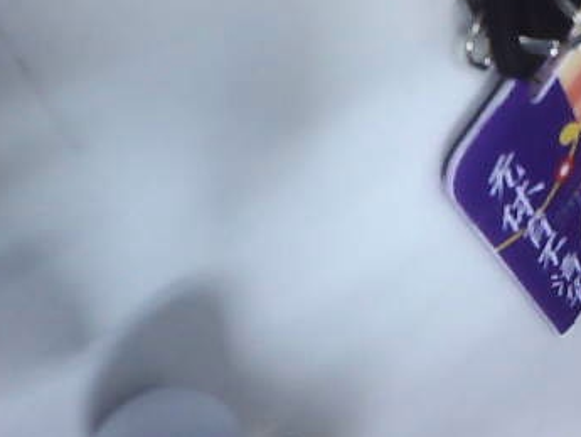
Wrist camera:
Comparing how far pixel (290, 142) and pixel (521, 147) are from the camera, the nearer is pixel (290, 142).
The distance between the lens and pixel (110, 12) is 0.095 m.
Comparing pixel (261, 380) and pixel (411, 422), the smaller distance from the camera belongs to pixel (261, 380).
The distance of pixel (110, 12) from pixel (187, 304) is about 0.052 m.
